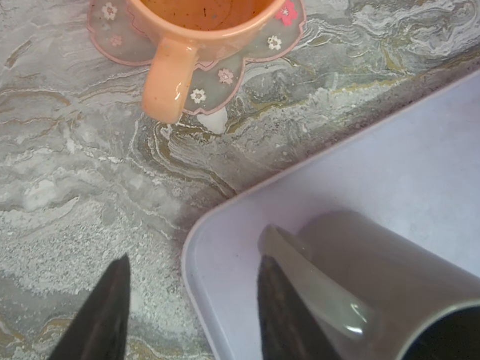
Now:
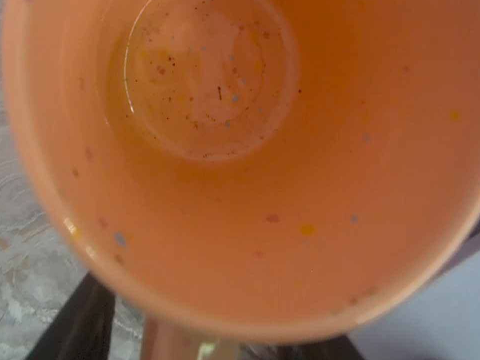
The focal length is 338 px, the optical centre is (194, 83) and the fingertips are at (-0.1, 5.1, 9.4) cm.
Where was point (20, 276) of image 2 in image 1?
[75, 124]
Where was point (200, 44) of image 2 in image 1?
out of view
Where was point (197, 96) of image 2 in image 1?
[191, 13]
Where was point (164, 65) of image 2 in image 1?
out of view
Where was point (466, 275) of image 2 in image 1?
[373, 149]
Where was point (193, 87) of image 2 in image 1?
[189, 8]
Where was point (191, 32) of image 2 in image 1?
out of view
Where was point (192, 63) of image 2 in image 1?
out of view
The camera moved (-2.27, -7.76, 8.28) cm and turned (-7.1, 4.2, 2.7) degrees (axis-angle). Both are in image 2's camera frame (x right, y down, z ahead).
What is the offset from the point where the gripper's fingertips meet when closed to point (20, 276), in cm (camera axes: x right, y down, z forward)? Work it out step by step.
Match in image 1: (75, 124)
Lens distortion: small
Corrected for the turn = (75, 124) rotated by (7.1, -4.2, -2.7) degrees = (49, 89)
Disparity in y = 89 - 276 = -187 px
Pixels from centre = 89 - 83 = 6 px
Depth = (focal length · move down - pixels from centre · move ahead) / disparity = (338 · (-7.76) - 6 · 8.28) / (-187) = (-2622.88 - 49.68) / (-187) = -2672.56 / (-187) = 14.3 cm
Right of the camera ≈ -7.4 cm
Down from the camera ≈ 7.7 cm
From the fingertips = (right, down, depth) - fingertips = (-7.4, 7.7, 14.3) - (-0.1, 5.1, 9.4) = (-7.3, 2.6, 4.9) cm
If I closed now, would that point be between the fingertips? no
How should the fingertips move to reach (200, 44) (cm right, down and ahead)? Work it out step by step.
Match in image 1: out of view, so can't triangulate
Depth ≈ 13.4 cm
Right of the camera ≈ 0.2 cm
Down from the camera ≈ -1.4 cm
From the fingertips = (right, down, depth) - fingertips = (0.2, -1.4, 13.4) - (-0.1, 5.1, 9.4) = (0.3, -6.5, 4.0) cm
If I closed now, would that point be between the fingertips? no
